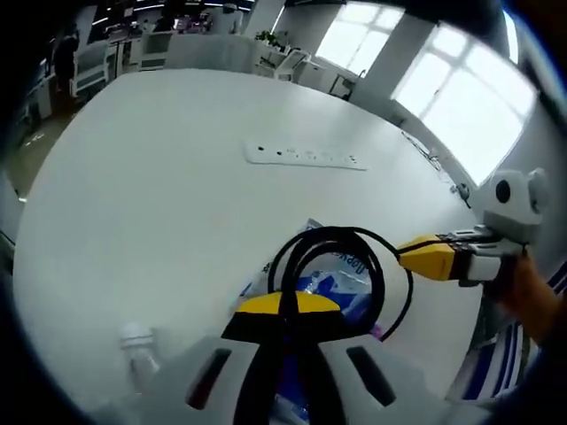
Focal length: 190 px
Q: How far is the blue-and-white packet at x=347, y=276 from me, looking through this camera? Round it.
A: About 7 in from the camera.
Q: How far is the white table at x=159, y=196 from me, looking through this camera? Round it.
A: About 7 in from the camera.
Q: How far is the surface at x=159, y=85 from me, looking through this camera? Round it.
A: About 14 in from the camera.
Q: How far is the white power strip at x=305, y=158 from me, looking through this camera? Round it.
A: About 13 in from the camera.
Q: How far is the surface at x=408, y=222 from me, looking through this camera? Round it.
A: About 14 in from the camera.
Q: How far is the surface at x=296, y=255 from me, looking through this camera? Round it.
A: About 5 in from the camera.
